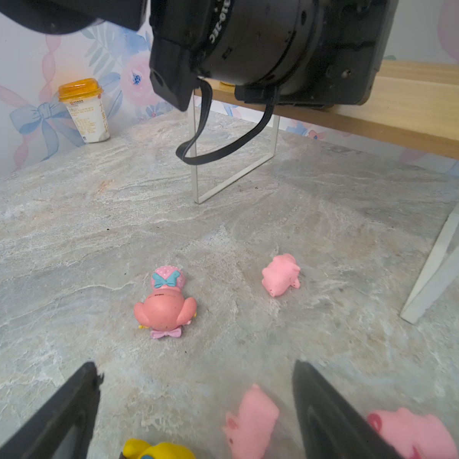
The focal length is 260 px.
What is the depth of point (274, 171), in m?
0.462
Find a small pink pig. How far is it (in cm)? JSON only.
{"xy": [247, 429], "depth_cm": 17.0}
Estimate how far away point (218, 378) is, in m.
0.220
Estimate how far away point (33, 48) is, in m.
0.518
